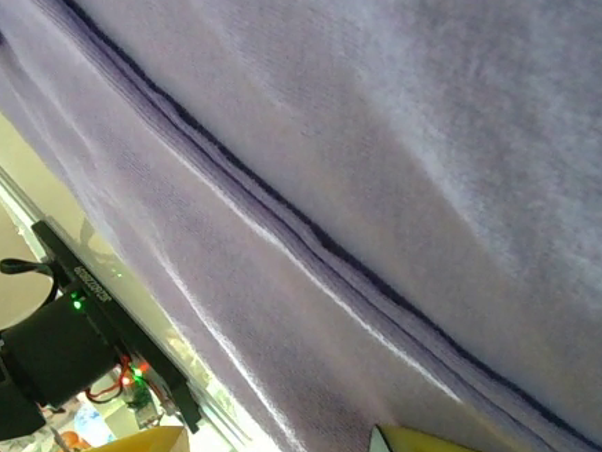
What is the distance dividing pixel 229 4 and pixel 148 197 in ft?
0.235

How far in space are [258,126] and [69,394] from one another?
1.033 ft

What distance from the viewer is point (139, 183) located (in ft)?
0.428

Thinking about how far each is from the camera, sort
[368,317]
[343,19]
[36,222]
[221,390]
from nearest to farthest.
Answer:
[343,19], [368,317], [221,390], [36,222]

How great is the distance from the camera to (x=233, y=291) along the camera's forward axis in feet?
0.384

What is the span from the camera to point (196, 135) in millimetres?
96

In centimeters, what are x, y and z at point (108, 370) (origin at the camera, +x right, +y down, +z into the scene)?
(-13.0, 9.7, 35.3)

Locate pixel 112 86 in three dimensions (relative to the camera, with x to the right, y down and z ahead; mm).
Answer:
(-38, -28, 108)

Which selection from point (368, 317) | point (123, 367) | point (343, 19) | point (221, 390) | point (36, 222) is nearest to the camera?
point (343, 19)

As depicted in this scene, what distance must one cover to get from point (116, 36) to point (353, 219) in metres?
0.061

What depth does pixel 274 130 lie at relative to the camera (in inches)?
3.02

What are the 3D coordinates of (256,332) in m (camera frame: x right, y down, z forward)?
(-0.010, 0.023, 0.116)

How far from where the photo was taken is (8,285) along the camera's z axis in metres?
0.654

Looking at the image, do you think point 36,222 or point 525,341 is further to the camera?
point 36,222

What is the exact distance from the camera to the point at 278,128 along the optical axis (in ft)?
0.247

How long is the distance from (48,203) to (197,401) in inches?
5.78

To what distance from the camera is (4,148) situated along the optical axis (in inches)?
13.02

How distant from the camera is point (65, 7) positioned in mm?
112

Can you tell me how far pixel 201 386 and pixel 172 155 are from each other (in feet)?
0.588

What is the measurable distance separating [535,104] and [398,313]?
1.55 inches

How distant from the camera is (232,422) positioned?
25.2cm

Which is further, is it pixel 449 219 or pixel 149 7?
pixel 149 7

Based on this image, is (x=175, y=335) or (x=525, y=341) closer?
(x=525, y=341)
